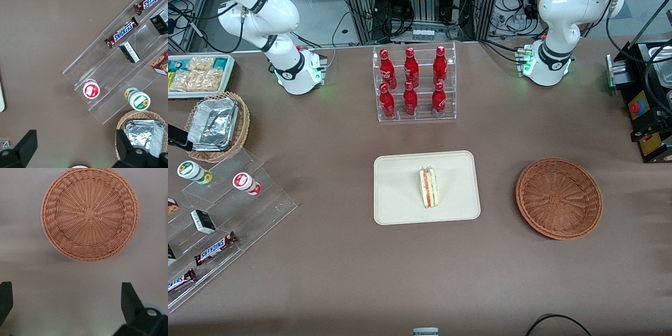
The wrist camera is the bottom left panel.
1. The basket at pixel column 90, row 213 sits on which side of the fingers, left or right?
Right
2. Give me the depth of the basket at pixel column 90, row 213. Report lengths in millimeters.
About 593 mm
